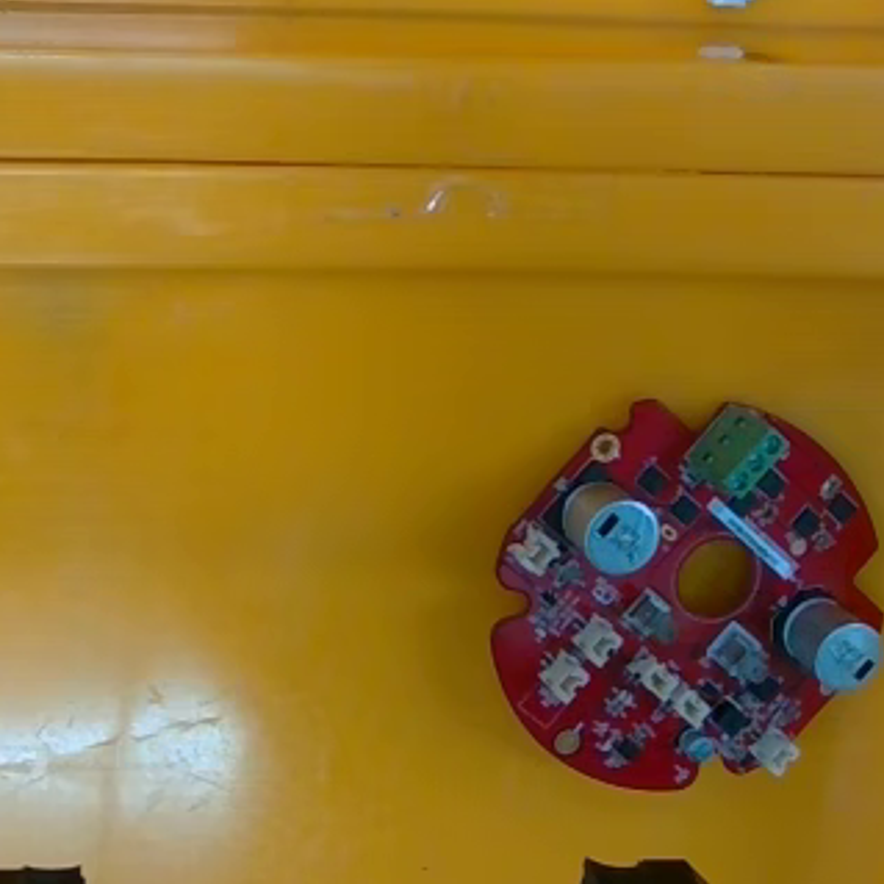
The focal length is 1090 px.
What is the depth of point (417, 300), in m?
0.227
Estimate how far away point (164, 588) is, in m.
0.247
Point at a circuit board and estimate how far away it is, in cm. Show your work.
Position in the image: (605, 649)
Endpoints: (549, 752), (827, 453)
Size in pixels = √((827 - 549)² + (752 - 453)²) = 408 px
True size ≈ 9.1 cm
Depth = focal length · true size / size in pixels = 1090 · 9.1 / 408 = 24.3 cm
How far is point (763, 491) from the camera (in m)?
0.239
